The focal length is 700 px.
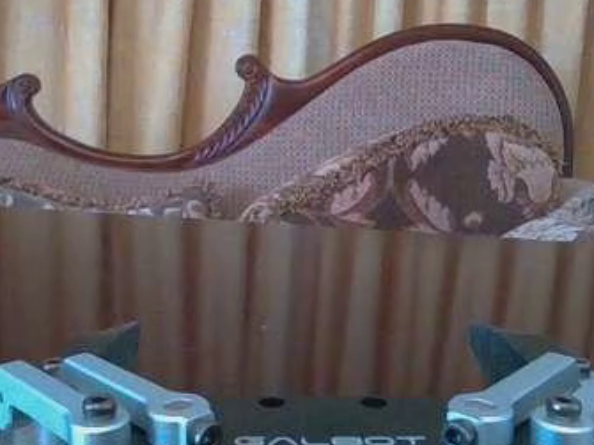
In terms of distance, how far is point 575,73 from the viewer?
2.228 meters

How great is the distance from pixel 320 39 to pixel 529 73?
0.722 m

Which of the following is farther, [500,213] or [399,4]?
[399,4]

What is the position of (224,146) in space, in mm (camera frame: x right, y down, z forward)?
(-181, -191, 1717)

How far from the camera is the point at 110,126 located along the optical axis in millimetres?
2229

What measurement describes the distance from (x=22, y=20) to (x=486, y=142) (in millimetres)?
1537

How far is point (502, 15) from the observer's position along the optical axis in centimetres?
220.7

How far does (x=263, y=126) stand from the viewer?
1715mm

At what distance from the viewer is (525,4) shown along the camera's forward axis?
220.5 centimetres

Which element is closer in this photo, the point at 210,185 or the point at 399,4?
the point at 210,185

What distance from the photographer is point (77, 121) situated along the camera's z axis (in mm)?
2189

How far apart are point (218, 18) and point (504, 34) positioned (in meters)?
0.913

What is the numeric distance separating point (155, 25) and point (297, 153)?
0.821 metres

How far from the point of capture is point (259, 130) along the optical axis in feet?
5.629

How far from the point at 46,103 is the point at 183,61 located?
0.470 m

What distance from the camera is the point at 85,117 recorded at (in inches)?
85.77

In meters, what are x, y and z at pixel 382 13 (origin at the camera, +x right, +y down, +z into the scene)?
(0.272, -0.671, 2.191)

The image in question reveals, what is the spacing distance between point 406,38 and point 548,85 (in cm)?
36.5

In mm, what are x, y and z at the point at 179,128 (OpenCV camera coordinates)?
(-380, -307, 2230)

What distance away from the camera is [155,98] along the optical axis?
7.256 ft
